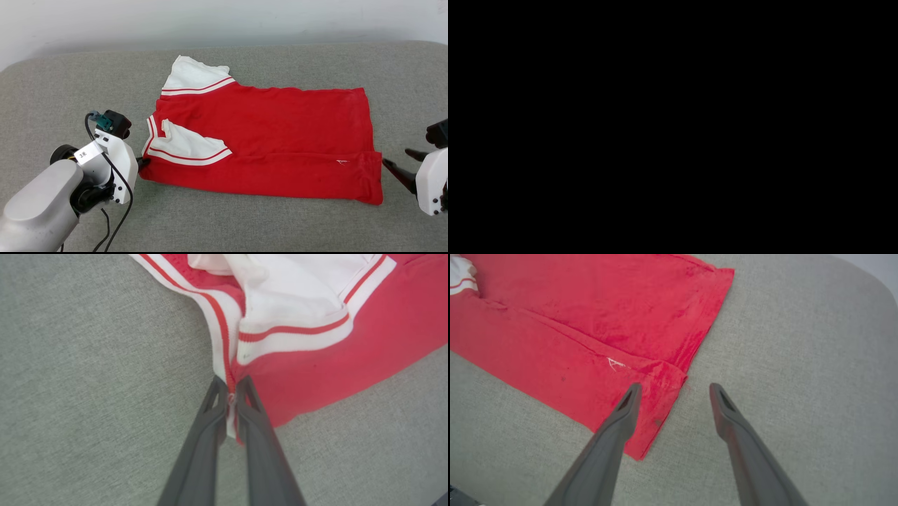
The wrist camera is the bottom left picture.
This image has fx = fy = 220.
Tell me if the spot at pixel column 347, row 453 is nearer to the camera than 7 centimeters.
No.
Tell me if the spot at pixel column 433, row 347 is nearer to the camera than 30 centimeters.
Yes.
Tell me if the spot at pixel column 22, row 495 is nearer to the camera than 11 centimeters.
No.
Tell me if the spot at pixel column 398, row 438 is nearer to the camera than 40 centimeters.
Yes.
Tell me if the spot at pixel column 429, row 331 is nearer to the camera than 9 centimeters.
No.
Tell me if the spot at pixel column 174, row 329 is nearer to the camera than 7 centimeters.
No.
